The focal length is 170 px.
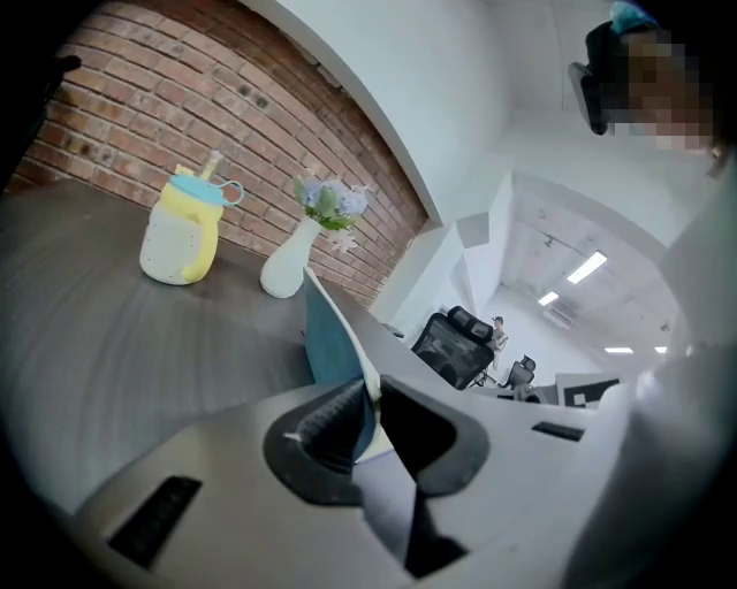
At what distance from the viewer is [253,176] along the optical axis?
0.441m

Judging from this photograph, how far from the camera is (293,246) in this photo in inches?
14.95

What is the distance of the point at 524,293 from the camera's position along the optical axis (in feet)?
14.405

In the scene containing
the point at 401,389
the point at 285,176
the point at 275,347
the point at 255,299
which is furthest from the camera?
the point at 285,176

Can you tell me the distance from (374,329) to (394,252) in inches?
25.43

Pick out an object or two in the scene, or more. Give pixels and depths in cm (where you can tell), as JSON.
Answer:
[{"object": "white vase", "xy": [286, 264], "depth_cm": 37.8}, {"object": "raised teal-backed leaf", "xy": [335, 346]}]

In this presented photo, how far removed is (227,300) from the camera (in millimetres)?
266

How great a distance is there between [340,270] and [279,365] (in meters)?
0.709

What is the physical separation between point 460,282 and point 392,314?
1.862 metres

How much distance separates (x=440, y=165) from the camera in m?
0.766

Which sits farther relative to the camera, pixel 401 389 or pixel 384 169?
pixel 384 169

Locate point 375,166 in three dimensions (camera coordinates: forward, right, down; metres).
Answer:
(0.701, 0.023, -0.593)

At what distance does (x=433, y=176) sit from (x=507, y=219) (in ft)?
8.246

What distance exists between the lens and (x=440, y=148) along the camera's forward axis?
705 mm

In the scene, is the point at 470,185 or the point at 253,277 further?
the point at 470,185

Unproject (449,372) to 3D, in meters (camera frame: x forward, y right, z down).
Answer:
(1.046, 0.522, 0.523)

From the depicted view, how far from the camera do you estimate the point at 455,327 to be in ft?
3.989

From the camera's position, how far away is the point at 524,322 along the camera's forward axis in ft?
13.527
